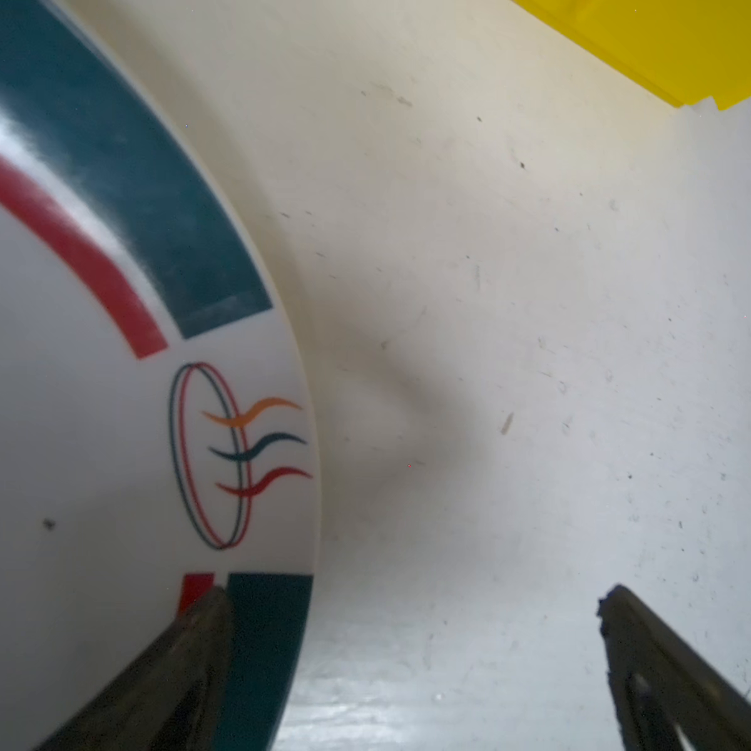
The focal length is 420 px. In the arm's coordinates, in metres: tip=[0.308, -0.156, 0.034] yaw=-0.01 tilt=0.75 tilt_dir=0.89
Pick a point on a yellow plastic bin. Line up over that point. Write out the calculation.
Yellow plastic bin: at (693, 48)
Going straight down, the gripper lands at: (362, 572)
Error right in the picture ≈ 0.132 m
Error up in the picture ≈ 0.178 m
Picture right, in the arm's axes = (cos(yaw), sin(yaw)) = (cos(-0.01), sin(-0.01)) = (1.000, -0.010)
Picture up, in the arm's axes = (-sin(yaw), cos(yaw)) = (0.010, 1.000)
Move = error right · picture right + error up · picture up = 0.132 · (1.000, -0.010) + 0.178 · (0.010, 1.000) = (0.134, 0.177) m
New position = tip + move = (0.308, -0.156) + (0.134, 0.177) = (0.442, 0.021) m
Length of the move = √(0.134² + 0.177²) = 0.222 m
Lined up before moving (within 0.02 m)? 0.222 ≥ 0.02, so no
